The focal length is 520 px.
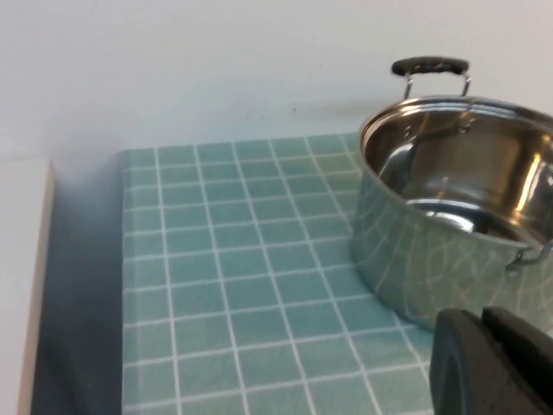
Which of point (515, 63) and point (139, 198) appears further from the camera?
point (515, 63)

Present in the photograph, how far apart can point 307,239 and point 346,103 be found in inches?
8.57

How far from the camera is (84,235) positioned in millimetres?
694

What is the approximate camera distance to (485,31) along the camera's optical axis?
0.637m

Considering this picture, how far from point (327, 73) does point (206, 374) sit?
1.257 ft

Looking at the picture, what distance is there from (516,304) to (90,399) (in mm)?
773

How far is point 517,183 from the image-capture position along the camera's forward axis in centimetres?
54.1

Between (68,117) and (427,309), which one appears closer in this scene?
(427,309)

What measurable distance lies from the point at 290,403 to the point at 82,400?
66.7 cm

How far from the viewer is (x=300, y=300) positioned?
0.465m

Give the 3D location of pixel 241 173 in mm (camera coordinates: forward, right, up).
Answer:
(609, -38, 48)

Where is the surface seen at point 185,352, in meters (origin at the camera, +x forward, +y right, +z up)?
(0.416, -0.070, -0.110)

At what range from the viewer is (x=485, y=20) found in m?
0.628

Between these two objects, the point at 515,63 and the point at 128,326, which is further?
the point at 515,63

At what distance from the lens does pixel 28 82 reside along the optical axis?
55.2cm

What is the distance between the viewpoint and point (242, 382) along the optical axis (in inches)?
15.69

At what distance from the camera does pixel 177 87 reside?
1.943 feet

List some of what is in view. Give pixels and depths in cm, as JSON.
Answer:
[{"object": "pale cream ledge", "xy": [22, 286], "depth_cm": 46.5}]
